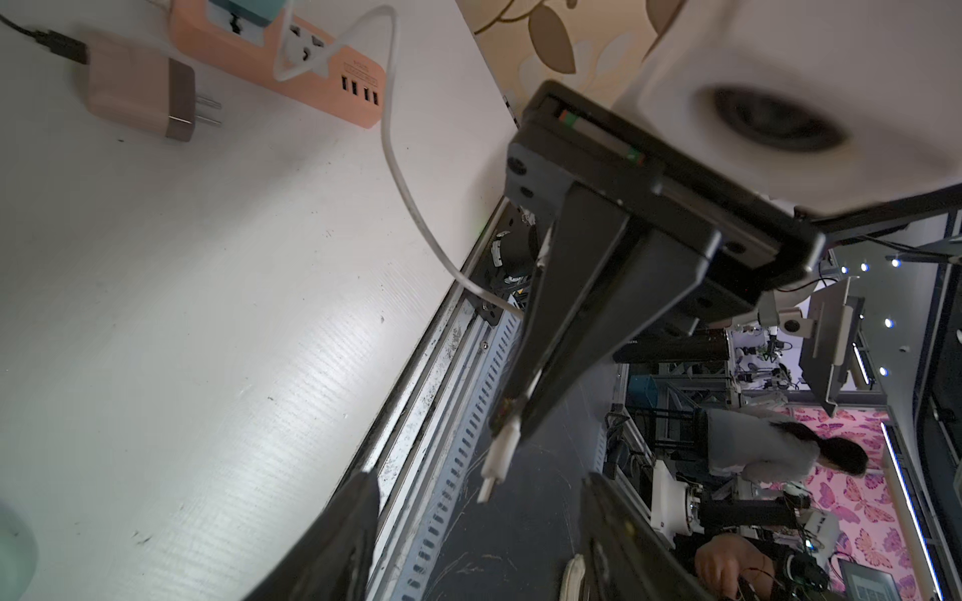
Question: If I widen the canvas only on the side where the beige charger at column 140, row 86 lies relative to the gripper, do I extend the right or left edge?
A) left
B) right
Answer: A)

Question: Suppose a robot must pull the pink power strip at column 280, row 57, not push it, so it lines up with the image centre. Which side of the pink power strip at column 280, row 57 should the gripper hold, right or left?
A) left
B) right
Answer: B)

Question: Would a small pan to the right move the beige charger at column 140, row 86 closer to the edge of the picture?
A) yes
B) no
Answer: A)

